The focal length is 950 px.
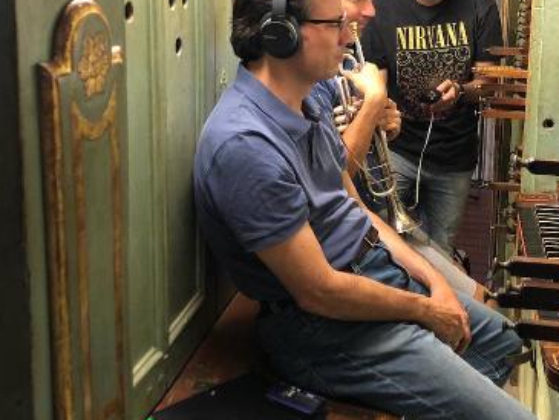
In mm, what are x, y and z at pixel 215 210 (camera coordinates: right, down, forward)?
(-152, 1, 2284)

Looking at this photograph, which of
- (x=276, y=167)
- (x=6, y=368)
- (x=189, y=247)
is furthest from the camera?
(x=189, y=247)

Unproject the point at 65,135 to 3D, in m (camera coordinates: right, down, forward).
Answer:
(-0.22, -0.08, 1.00)

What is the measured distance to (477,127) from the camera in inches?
154

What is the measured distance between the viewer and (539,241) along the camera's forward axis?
219 cm

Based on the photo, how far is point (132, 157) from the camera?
2.17 metres

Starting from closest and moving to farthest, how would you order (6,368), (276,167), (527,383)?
(6,368) < (276,167) < (527,383)

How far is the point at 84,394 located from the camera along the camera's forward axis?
112 centimetres

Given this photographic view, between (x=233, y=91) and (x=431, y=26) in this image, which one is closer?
(x=233, y=91)

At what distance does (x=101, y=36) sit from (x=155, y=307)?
1.35 meters

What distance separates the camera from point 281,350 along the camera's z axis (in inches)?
92.3

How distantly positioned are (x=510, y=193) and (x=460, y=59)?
0.64 m

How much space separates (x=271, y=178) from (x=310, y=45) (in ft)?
1.36

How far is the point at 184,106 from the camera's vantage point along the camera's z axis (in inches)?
99.1

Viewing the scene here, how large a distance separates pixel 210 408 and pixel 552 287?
121 centimetres

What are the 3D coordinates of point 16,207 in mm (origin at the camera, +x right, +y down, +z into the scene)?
(-260, -3, 965)

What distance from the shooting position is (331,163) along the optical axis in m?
2.46

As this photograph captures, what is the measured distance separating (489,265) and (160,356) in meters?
2.67

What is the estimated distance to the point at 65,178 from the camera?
1011mm

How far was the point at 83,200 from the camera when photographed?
1056mm

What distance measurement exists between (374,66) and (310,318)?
50.9 inches

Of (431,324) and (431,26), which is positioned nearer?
(431,324)

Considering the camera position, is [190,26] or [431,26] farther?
[431,26]
